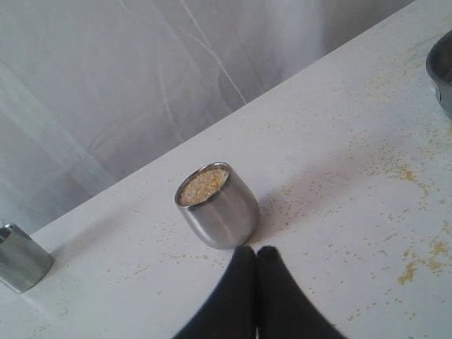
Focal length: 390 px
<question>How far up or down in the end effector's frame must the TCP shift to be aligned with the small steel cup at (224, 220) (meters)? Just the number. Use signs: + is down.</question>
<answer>0.105</answer>
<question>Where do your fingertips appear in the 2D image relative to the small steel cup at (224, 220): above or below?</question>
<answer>below</answer>
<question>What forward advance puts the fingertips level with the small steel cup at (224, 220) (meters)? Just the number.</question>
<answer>0.235</answer>
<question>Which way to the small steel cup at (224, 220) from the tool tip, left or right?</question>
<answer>left</answer>
